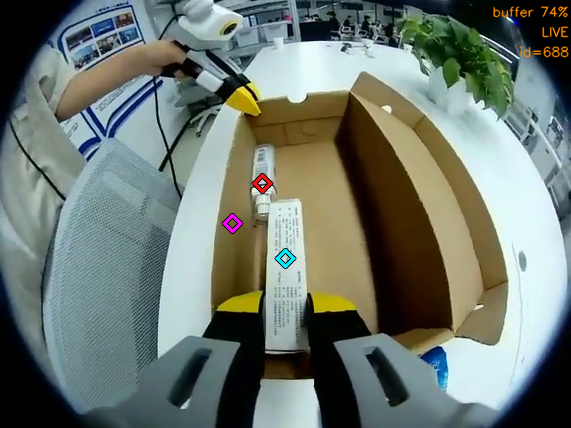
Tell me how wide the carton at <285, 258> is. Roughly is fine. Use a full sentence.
From the image, the width of the carton at <285, 258> is estimated at 3 cm.
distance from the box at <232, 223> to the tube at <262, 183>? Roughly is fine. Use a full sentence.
Going straight from the box at <232, 223> to the tube at <262, 183> covers 8 cm.
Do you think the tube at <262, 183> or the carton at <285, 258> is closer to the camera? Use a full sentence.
Of the carton at <285, 258> and the tube at <262, 183>, the one nearer the lens is the carton.
